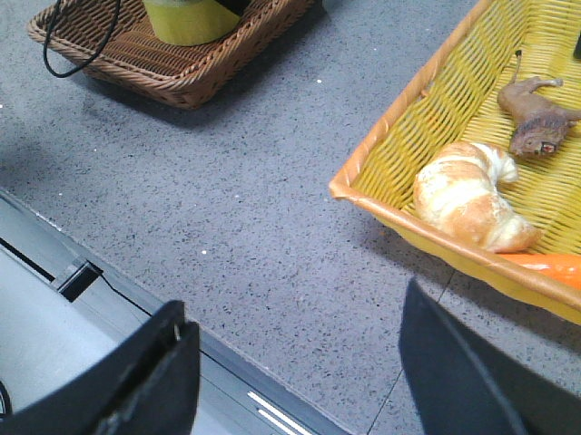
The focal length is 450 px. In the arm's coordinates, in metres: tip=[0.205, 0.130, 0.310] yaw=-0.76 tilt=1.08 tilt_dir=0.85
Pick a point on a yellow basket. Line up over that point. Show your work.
Yellow basket: pixel (447, 104)
Going straight down, the gripper lands: below the picture
Error right in the picture ≈ 0.125 m
Error up in the picture ≈ 0.280 m
Picture right, in the arm's axes = (cos(yaw), sin(yaw)) = (cos(-0.76), sin(-0.76)) = (0.725, -0.689)
Picture up, in the arm's axes = (-sin(yaw), cos(yaw)) = (0.689, 0.725)
Move = error right · picture right + error up · picture up = 0.125 · (0.725, -0.689) + 0.280 · (0.689, 0.725) = (0.284, 0.117) m
New position = tip + move = (0.205, 0.130) + (0.284, 0.117) = (0.489, 0.247) m
Distance to move = √(0.284² + 0.117²) = 0.307 m
Lined up before the move (within 0.02 m)? 0.307 ≥ 0.02, so no
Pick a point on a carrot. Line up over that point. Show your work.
Carrot: pixel (559, 266)
Going straight down, the gripper lands: below the picture
Error right in the picture ≈ 0.157 m
Error up in the picture ≈ 0.109 m
Picture right, in the arm's axes = (cos(yaw), sin(yaw)) = (cos(-0.76), sin(-0.76)) = (0.725, -0.689)
Picture up, in the arm's axes = (-sin(yaw), cos(yaw)) = (0.689, 0.725)
Move = error right · picture right + error up · picture up = 0.157 · (0.725, -0.689) + 0.109 · (0.689, 0.725) = (0.189, -0.029) m
New position = tip + move = (0.205, 0.130) + (0.189, -0.029) = (0.394, 0.101) m
Distance to move = √(0.189² + (-0.029)²) = 0.191 m
Lined up before the move (within 0.02 m)? 0.191 ≥ 0.02, so no
